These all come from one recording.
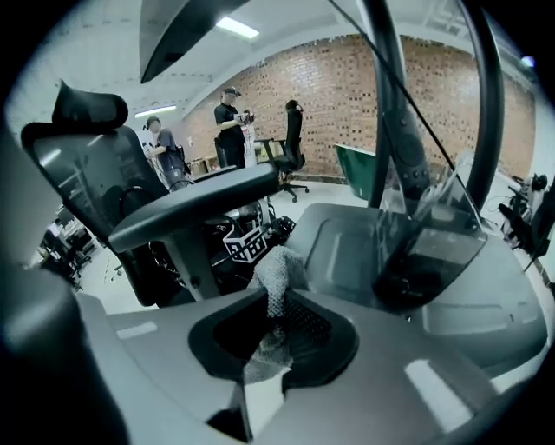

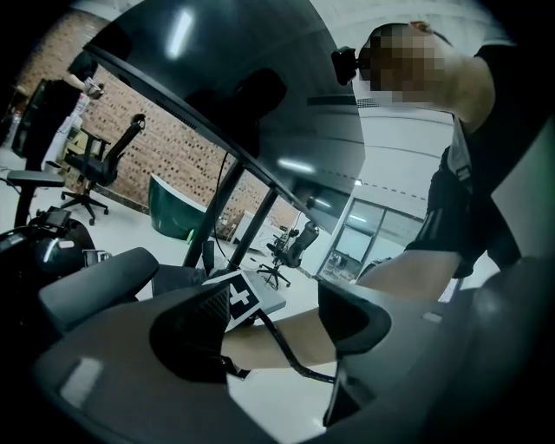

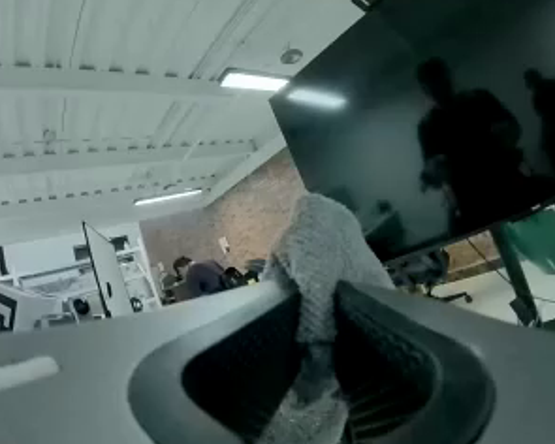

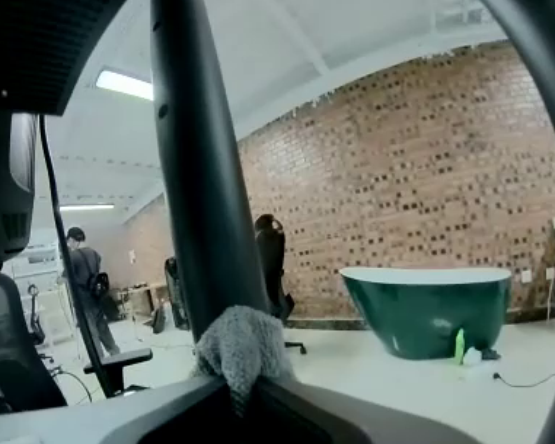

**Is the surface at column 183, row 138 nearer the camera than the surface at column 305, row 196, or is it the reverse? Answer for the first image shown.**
The surface at column 305, row 196

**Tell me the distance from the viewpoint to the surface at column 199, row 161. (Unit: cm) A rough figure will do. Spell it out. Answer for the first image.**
Three hundred sixty-seven centimetres

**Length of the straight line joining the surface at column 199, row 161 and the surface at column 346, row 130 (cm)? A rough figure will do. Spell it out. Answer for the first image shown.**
Four hundred sixteen centimetres

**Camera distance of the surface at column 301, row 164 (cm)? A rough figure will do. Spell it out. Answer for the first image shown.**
One hundred sixty-one centimetres

